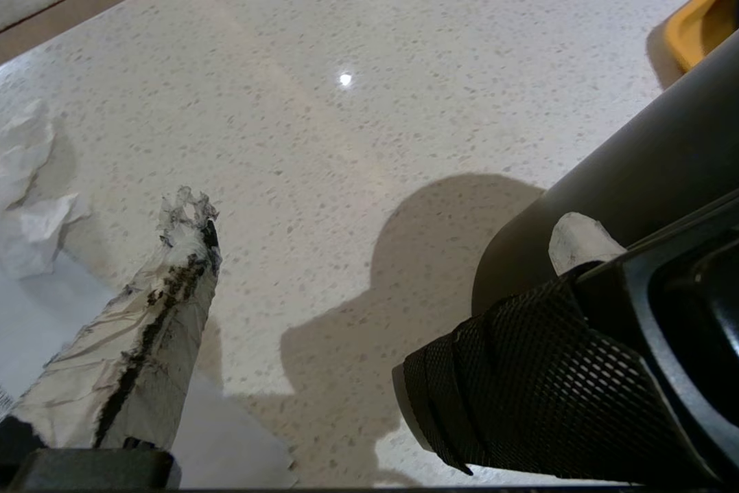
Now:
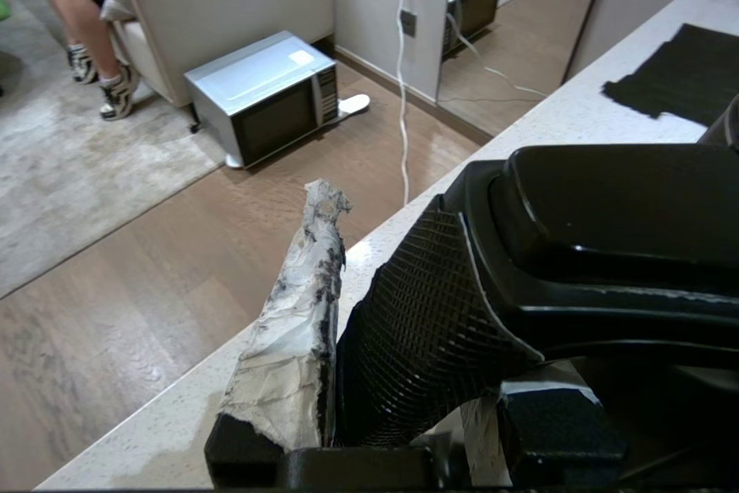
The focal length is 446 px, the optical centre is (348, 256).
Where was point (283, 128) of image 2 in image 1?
out of view
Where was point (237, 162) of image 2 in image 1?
out of view
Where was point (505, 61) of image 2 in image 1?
out of view
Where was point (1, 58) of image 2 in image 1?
out of view
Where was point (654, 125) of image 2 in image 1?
out of view
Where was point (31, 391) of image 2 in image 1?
out of view
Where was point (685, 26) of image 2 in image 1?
out of view
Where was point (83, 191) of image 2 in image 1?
out of view
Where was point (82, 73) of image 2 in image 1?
out of view
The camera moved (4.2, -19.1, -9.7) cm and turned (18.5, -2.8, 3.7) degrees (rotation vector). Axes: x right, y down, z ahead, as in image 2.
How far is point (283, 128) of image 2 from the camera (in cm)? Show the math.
In image 1: out of view, so can't triangulate
Depth by eye ≈ 179.7 cm
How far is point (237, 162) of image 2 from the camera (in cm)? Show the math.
In image 1: out of view, so can't triangulate
Depth by eye ≈ 182.5 cm
